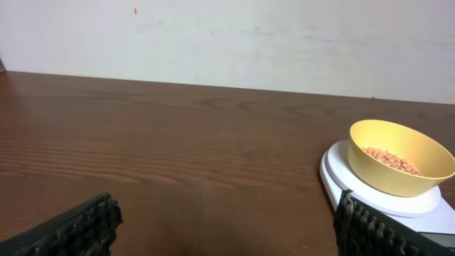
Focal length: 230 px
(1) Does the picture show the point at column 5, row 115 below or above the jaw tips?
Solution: above
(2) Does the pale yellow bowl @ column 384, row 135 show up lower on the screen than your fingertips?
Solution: no
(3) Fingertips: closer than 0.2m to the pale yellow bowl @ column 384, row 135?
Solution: no
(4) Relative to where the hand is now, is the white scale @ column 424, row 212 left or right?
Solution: right
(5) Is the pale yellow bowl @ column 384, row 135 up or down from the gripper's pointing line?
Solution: down
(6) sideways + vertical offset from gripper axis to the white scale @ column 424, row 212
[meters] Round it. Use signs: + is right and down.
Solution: 0.23, 0.14
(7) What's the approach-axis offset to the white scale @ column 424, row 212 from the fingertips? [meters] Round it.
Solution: 0.13
